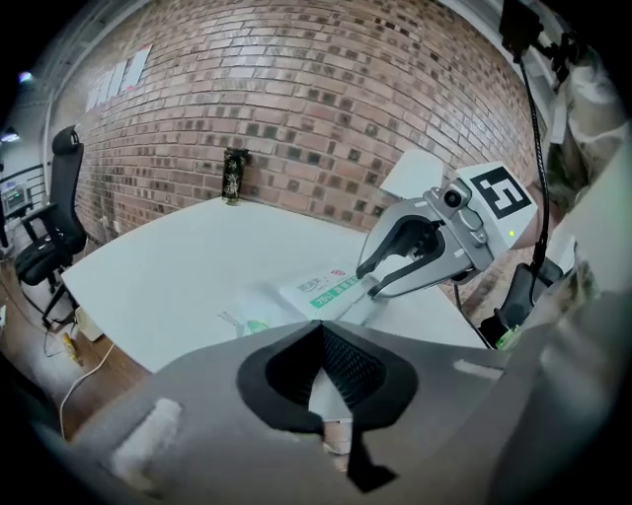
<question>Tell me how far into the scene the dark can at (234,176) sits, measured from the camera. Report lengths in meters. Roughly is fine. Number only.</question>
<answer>0.46</answer>
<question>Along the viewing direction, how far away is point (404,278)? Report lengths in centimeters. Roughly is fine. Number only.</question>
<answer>12</answer>
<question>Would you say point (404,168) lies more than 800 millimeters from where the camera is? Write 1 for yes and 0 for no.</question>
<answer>0</answer>
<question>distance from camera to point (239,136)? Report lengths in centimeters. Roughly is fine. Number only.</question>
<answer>46</answer>
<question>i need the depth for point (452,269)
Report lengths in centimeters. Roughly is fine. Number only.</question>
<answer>11</answer>
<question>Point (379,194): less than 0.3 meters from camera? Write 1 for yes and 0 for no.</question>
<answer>0</answer>
